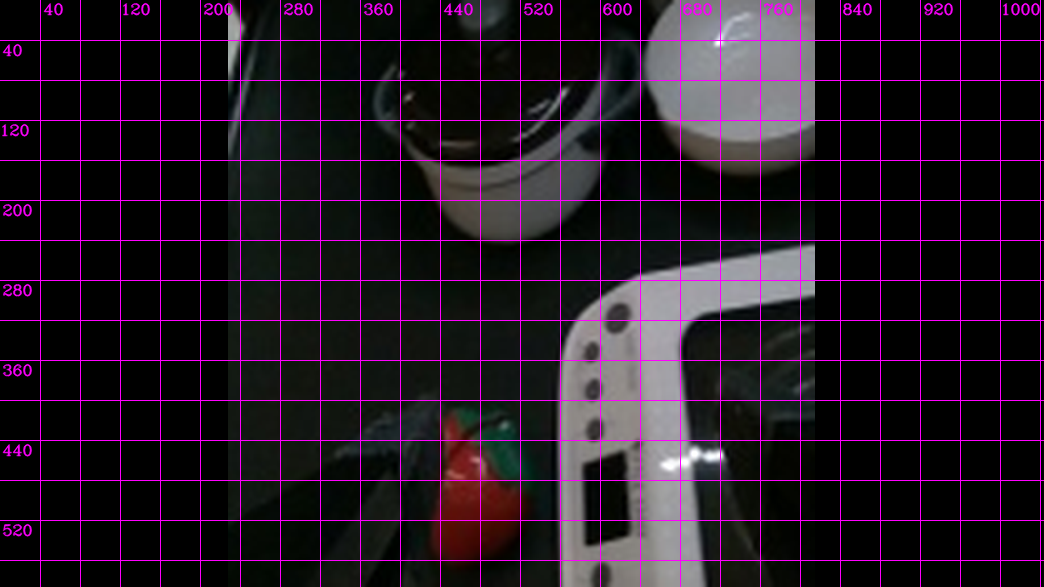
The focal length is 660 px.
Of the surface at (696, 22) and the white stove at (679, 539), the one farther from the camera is the surface at (696, 22).
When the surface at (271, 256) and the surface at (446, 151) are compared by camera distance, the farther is the surface at (271, 256).
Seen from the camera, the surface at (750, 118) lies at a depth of 36.2 centimetres.
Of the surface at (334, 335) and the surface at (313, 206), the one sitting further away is the surface at (313, 206).
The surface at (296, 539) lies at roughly 8.8 centimetres from the camera.
